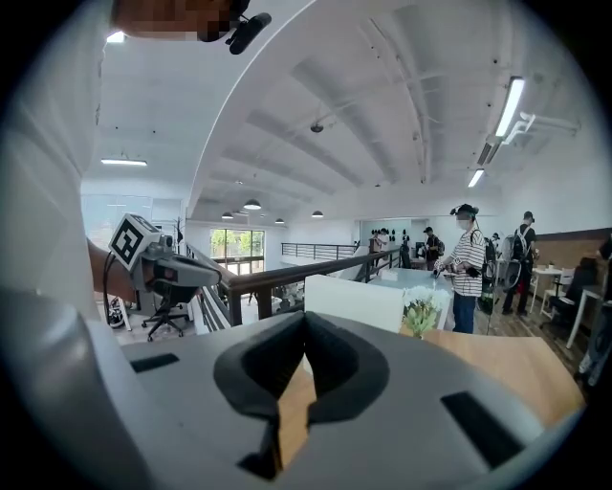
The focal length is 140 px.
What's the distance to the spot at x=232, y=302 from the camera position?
The camera is 53.9 centimeters from the spot at x=232, y=302.
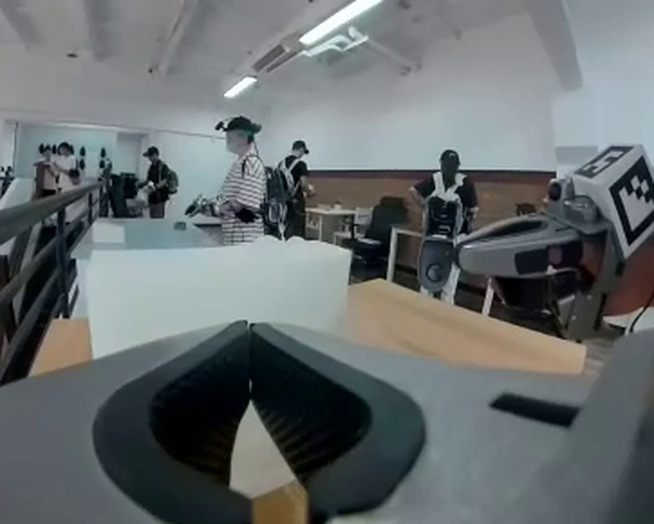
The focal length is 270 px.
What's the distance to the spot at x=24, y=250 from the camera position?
The camera is 274.6 centimeters from the spot at x=24, y=250.
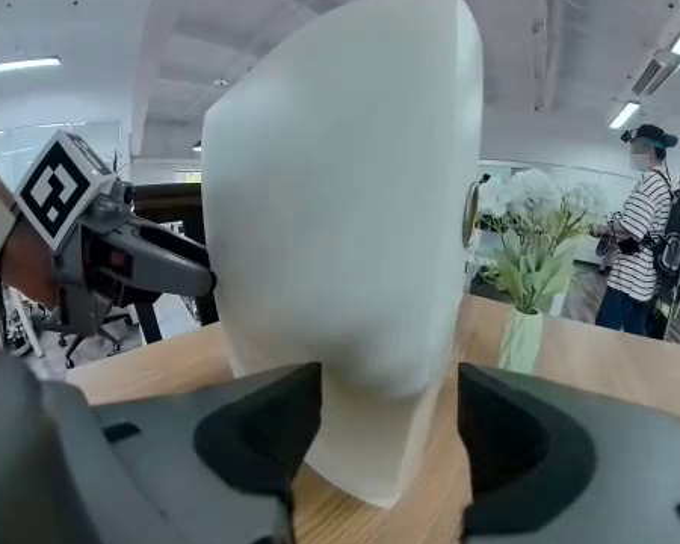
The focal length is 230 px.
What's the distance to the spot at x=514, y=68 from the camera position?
The camera is 234.2 centimeters from the spot at x=514, y=68.
